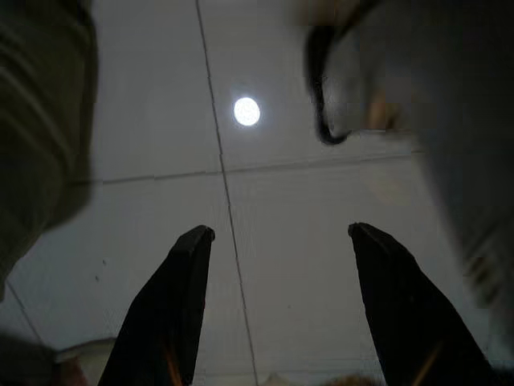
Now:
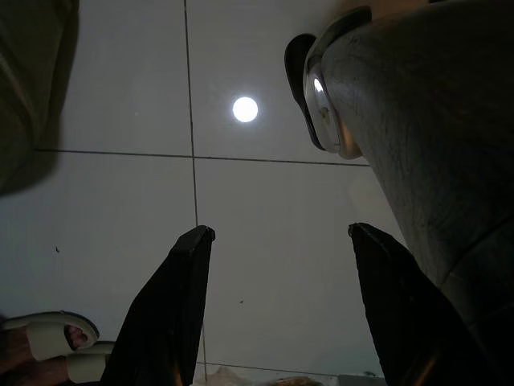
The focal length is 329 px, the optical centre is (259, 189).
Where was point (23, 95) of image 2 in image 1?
[57, 134]
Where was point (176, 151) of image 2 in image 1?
[206, 167]
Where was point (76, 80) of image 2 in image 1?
[101, 109]
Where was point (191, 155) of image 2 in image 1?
[221, 170]
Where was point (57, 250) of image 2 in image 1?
[97, 278]
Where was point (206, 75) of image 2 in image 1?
[229, 88]
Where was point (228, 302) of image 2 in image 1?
[272, 310]
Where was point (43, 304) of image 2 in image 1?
[91, 330]
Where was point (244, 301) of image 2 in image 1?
[288, 307]
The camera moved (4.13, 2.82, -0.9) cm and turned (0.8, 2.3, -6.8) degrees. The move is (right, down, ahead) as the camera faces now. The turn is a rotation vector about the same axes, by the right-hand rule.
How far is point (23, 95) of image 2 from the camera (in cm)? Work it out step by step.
Same point in image 1: (57, 134)
Lens distortion: small
Corrected for the turn = (57, 134) rotated by (-0.8, -2.3, 6.8) degrees = (47, 113)
Shift in x = 47 - 23 = 24 px
Pixels from centre = 47 - 259 = -212 px
Depth = (focal length * move right - pixels from centre * move ahead) / shift = (329 * 4.13 - (-212) * (-0.9)) / 24 = (1358.77 - 190.8) / 24 = 1167.97 / 24 = 48.7 cm
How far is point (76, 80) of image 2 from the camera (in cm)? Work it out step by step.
Same point in image 1: (101, 109)
Lens distortion: small
Corrected for the turn = (101, 109) rotated by (-0.8, -2.3, 6.8) degrees = (96, 93)
Shift in x = 96 - 76 = 20 px
Pixels from centre = 96 - 259 = -163 px
Depth = (focal length * move right - pixels from centre * move ahead) / shift = (329 * 4.13 - (-163) * (-0.9)) / 20 = (1358.77 - 146.7) / 20 = 1212.07 / 20 = 60.6 cm
